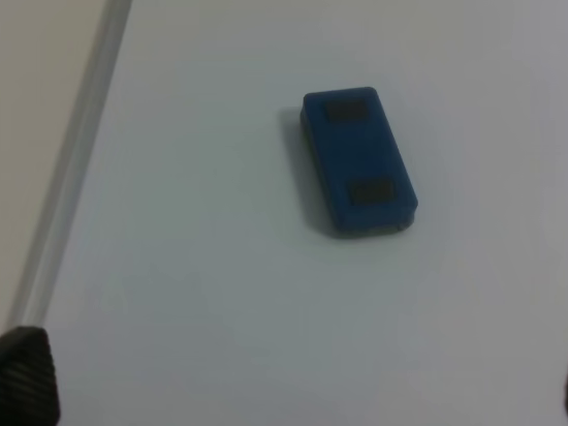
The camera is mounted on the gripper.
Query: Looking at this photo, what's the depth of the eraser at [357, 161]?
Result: ~43.3 centimetres
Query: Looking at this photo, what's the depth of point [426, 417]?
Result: ~37.1 centimetres
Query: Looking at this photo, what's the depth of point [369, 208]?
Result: ~41.6 centimetres
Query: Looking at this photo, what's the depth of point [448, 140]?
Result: ~47.3 centimetres
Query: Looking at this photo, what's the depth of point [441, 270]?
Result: ~42.1 centimetres
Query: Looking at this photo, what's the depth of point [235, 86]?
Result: ~48.7 centimetres
